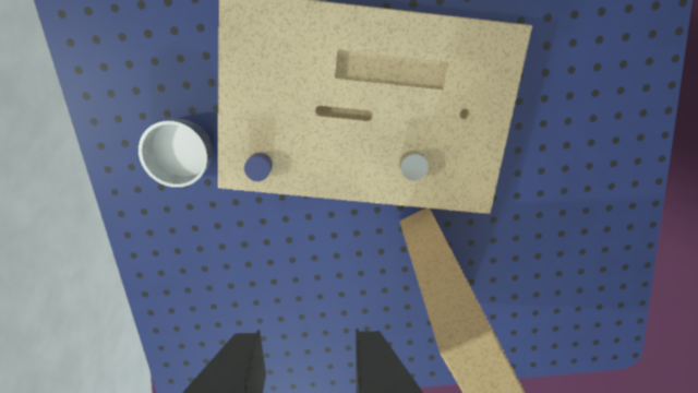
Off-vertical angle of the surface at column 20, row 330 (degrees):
0
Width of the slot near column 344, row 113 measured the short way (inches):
0.3
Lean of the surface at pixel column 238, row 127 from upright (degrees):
90
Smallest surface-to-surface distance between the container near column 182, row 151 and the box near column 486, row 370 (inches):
5.7
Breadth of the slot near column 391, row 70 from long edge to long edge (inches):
0.7
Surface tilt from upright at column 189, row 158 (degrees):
90
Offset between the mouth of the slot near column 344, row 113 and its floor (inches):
0.4
